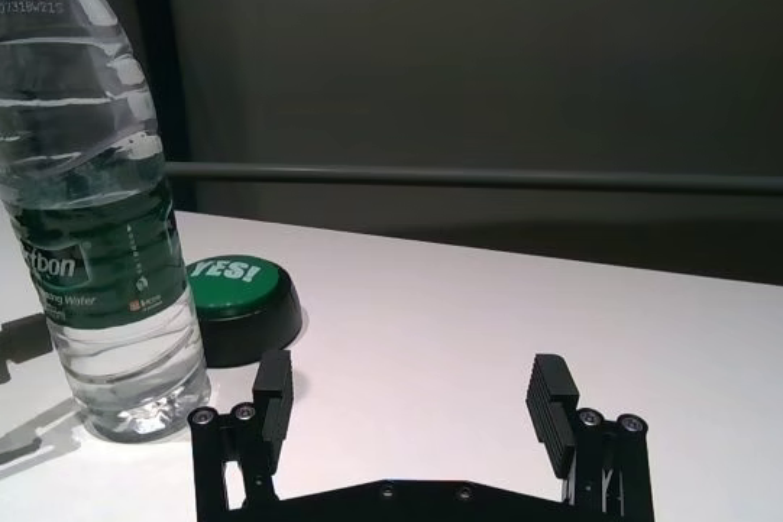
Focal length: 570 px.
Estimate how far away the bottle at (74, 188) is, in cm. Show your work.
Real span: about 5.8 cm
Edges: (7, 206), (162, 167)
Span in pixels = sqrt((162 - 7)^2 + (206 - 167)^2) = 160 px
Depth = focal length * real span / span in pixels = 570 * 5.8 / 160 = 20.7 cm
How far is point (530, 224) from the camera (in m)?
0.971
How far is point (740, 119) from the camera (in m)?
0.810
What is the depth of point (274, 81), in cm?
89.6
